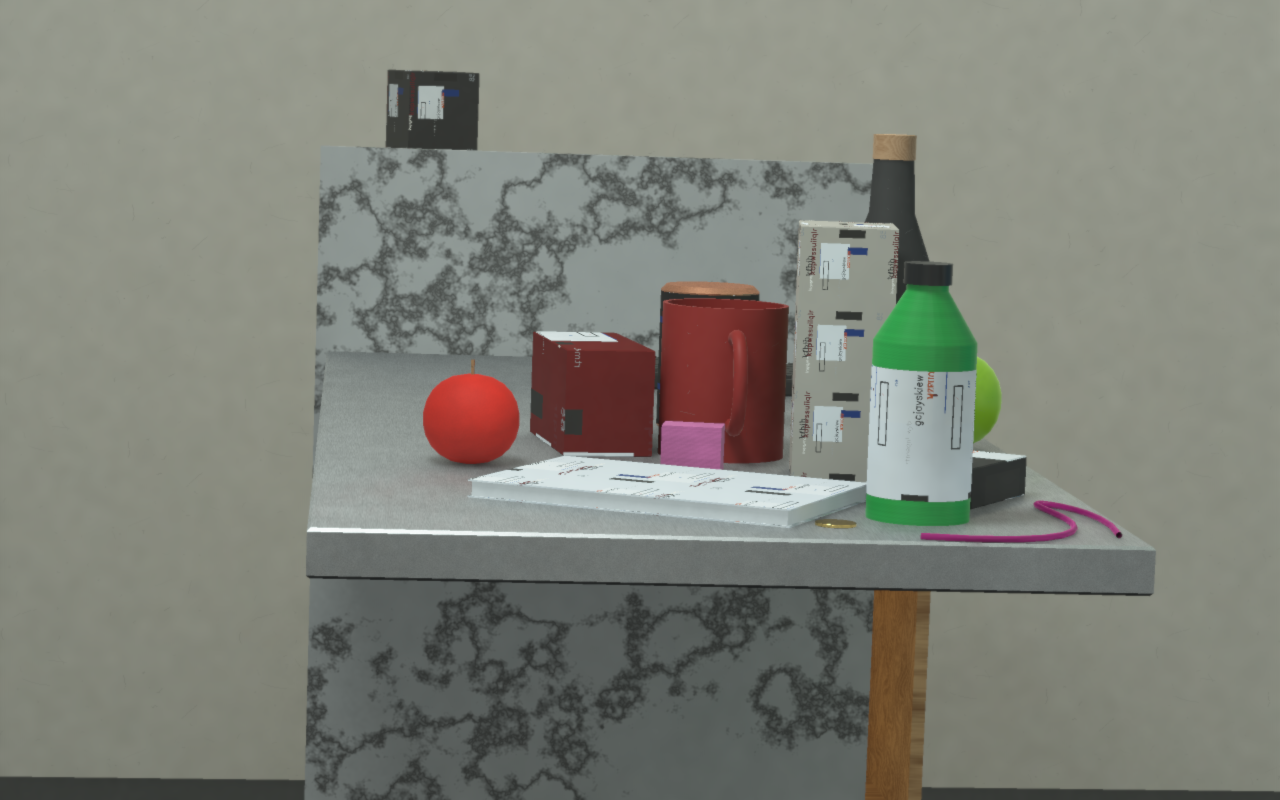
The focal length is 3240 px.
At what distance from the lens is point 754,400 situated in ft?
7.390

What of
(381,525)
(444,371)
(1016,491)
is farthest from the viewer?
(444,371)

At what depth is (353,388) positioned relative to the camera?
2647 millimetres

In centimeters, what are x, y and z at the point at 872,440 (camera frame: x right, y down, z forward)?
(14.3, 2.5, 200.0)

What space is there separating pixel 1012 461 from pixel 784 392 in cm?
22.2

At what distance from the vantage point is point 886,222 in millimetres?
2237

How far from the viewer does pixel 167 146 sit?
4691mm

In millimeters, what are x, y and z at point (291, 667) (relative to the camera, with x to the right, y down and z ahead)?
(-515, 396, 4794)

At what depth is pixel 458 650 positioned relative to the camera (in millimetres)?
2994

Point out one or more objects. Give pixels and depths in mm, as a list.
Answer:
- block (693, 444): 2176 mm
- book (671, 491): 2014 mm

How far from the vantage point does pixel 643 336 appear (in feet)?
9.766

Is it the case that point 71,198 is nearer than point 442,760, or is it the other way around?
point 442,760

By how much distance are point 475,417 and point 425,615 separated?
84.7 cm

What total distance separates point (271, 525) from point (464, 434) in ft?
8.658

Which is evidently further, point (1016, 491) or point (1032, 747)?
point (1032, 747)

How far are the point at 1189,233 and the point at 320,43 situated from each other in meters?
1.325

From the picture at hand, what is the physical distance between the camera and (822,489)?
2.049 meters

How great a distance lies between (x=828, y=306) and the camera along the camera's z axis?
2.159 m
